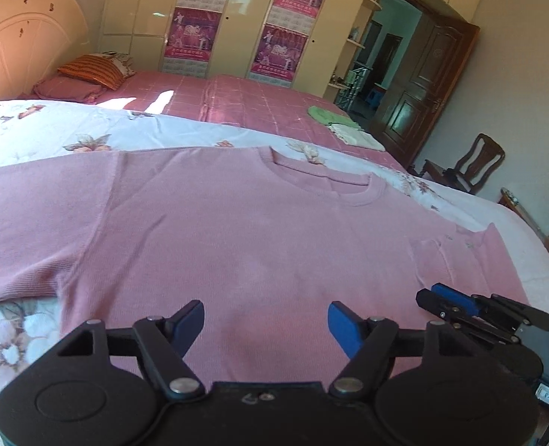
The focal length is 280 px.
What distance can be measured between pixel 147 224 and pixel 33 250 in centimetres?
10.4

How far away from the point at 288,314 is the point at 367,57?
6.564 metres

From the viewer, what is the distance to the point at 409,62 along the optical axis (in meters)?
2.642

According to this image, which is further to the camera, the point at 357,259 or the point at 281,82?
the point at 281,82

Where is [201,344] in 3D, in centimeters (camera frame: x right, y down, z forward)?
(-4.7, 7.7, 16.2)

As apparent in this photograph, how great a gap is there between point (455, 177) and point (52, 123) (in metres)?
2.708

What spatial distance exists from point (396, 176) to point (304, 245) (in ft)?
0.998

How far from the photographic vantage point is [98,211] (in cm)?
20.7

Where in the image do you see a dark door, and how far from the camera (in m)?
(417,87), 2.594 m

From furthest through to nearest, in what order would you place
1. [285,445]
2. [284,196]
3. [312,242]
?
1. [284,196]
2. [312,242]
3. [285,445]

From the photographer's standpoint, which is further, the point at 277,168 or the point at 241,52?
the point at 241,52

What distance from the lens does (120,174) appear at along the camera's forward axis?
246 mm

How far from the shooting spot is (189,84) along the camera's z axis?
147.3cm

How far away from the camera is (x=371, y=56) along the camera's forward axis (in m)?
5.145

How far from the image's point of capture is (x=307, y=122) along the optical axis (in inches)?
51.56

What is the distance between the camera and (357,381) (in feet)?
0.192

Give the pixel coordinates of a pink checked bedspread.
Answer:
(237,98)

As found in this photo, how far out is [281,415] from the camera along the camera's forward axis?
0.160 feet

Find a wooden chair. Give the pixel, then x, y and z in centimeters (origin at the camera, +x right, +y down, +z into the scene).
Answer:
[469, 166], at (181.8, -56.0, 209.5)

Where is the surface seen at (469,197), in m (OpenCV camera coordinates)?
(0.500, -0.073, 0.585)

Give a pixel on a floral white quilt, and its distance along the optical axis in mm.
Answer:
(51, 132), 258 mm

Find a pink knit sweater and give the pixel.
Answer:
(237, 229)
